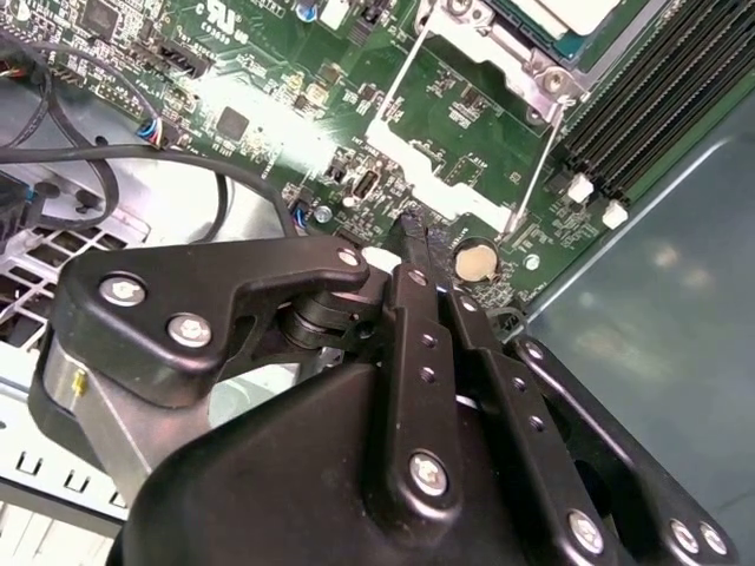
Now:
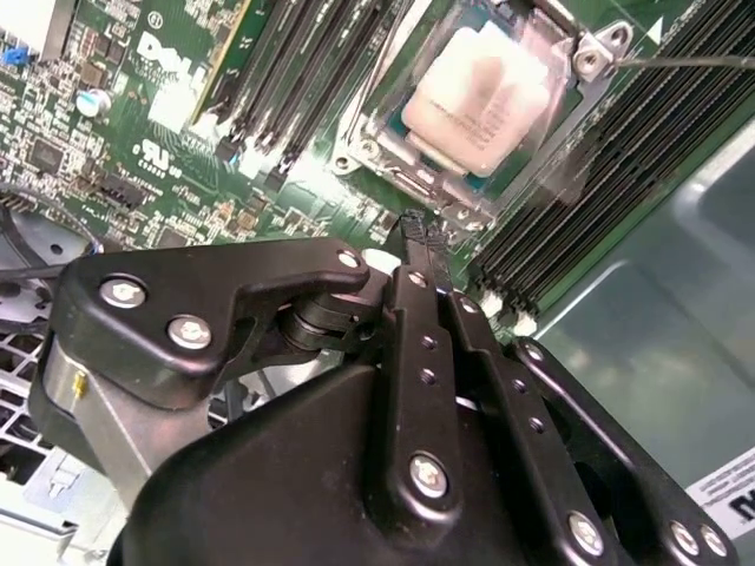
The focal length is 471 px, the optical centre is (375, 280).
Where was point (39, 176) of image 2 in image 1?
[90, 43]
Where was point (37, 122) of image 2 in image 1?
out of view
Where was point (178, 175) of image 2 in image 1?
[244, 40]
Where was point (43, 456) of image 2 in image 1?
hidden
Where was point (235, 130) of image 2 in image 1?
out of view
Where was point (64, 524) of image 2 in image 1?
hidden
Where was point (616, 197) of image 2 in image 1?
[724, 64]
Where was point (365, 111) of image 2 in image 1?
out of view
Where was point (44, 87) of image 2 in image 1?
out of view
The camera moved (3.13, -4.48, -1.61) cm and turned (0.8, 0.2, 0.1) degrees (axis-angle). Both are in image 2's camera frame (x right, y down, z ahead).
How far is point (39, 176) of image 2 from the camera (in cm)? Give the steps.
Match in image 1: (90, 43)
Lens distortion: small
Corrected for the turn = (90, 43) rotated by (-0.8, -0.2, -0.1) degrees = (89, 51)
Disparity in y = 51 - 176 = -125 px
Pixels from centre = 51 - 280 = -229 px
Depth = (focal length * move down - pixels from centre * move ahead) / disparity = (471 * (-4.48) - (-229) * (-1.61)) / (-125) = (-2110.08 - 368.69) / (-125) = -2478.77 / (-125) = 19.8 cm
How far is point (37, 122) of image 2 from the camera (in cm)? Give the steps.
Match in image 1: out of view, so can't triangulate
Estimated depth ≈ 18.4 cm
